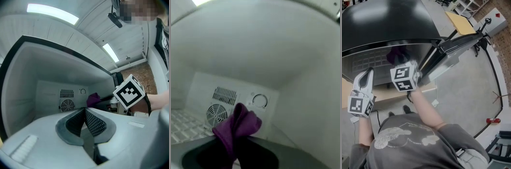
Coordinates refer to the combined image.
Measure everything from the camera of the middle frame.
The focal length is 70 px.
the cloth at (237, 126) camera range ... 8.6 cm
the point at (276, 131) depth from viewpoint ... 15.4 cm
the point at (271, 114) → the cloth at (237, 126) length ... 14.7 cm
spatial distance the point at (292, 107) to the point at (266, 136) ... 12.3 cm
